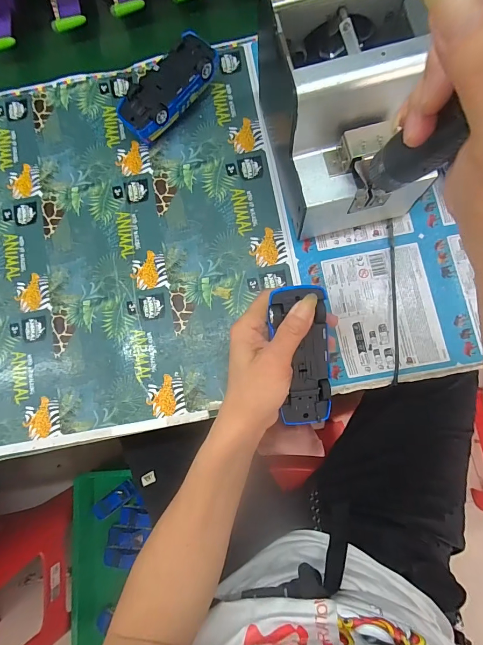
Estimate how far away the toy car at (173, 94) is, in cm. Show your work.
Opposite edges: (210, 46), (127, 129)
Real span ≈ 14.0 cm
Span in pixels = √((210 − 127)² + (129 − 46)²) = 117 px
Focal length ≈ 330 px
Distance = focal length × real span ÷ span in pixels = 330 × 14.0 ÷ 117 = 39.5 cm
